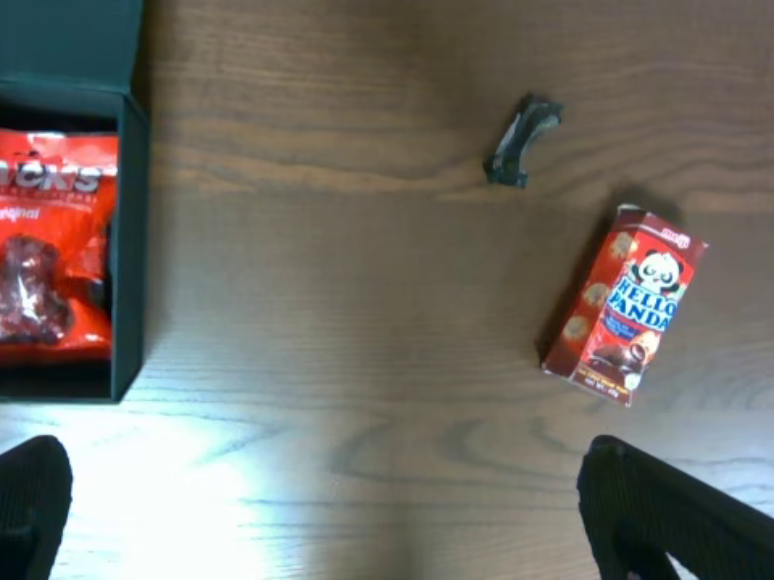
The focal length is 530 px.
Pulling the red snack bag at pixel x=31, y=178 to centre it in the picture: is the leading edge its right or left side?
Answer: Right.
If the red snack bag at pixel x=31, y=178 is the target, which direction of camera turn would correct the aim, right or left?
Answer: Left.
